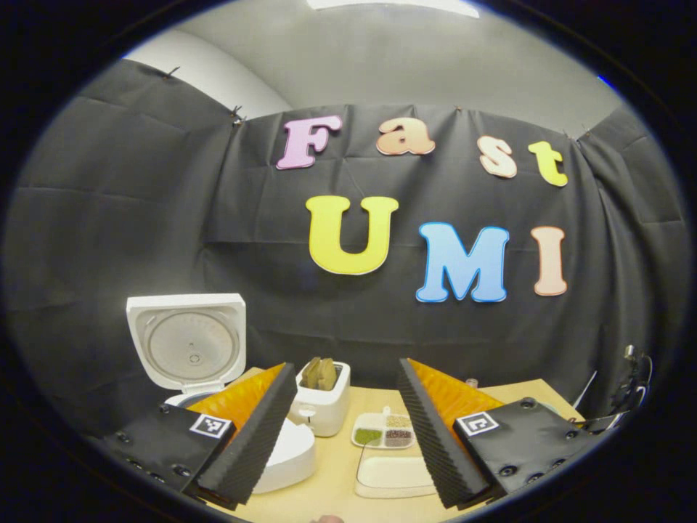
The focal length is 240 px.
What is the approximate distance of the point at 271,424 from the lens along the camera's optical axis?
0.269 ft

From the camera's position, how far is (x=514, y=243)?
27.90 inches

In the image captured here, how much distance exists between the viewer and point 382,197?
818 millimetres

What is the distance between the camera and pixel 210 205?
36.64 inches

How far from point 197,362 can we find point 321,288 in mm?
533

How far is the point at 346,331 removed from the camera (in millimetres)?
830

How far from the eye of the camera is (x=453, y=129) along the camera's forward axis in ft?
2.522

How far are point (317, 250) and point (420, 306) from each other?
0.438 metres

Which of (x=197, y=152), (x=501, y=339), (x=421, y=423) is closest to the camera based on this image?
(x=421, y=423)

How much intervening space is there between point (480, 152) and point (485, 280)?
1.936 feet

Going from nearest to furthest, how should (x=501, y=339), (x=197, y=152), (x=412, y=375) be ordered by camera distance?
(x=412, y=375) → (x=501, y=339) → (x=197, y=152)

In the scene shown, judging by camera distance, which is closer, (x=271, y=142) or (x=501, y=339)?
(x=501, y=339)

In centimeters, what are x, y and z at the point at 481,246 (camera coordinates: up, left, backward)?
(6.2, -47.9, -73.9)

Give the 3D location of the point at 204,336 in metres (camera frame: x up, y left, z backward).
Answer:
(-0.180, 0.304, -0.397)

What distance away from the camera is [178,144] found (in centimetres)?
69.5

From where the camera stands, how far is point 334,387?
1.685 feet

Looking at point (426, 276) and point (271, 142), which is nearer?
point (426, 276)

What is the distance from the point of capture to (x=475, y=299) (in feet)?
2.426

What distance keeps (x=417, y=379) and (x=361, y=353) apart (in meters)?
0.776

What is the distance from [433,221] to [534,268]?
47.1 centimetres

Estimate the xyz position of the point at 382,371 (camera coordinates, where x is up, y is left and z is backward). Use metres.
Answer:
(-0.486, -0.134, -0.803)

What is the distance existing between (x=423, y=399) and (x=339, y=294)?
75.3cm

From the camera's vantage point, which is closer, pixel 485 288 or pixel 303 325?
pixel 485 288
